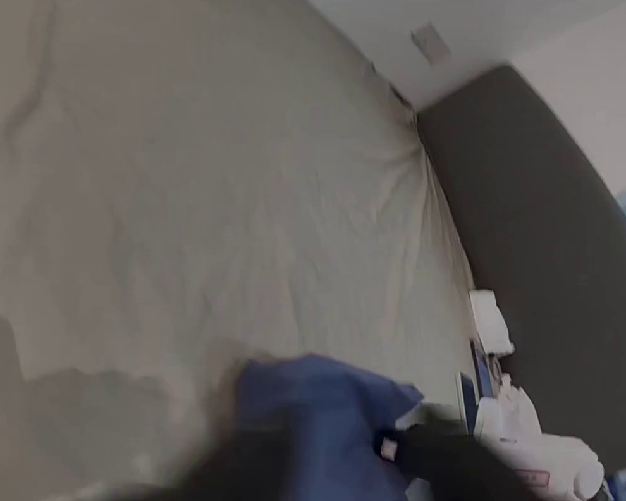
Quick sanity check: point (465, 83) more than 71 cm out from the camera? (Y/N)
Y
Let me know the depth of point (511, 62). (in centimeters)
approximately 127.7 cm
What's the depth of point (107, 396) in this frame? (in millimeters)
approximately 206 mm
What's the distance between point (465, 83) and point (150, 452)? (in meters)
approximately 1.680 m
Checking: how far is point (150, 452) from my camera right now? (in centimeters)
approximately 20.8 cm
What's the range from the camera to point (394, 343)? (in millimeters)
approximately 512 mm
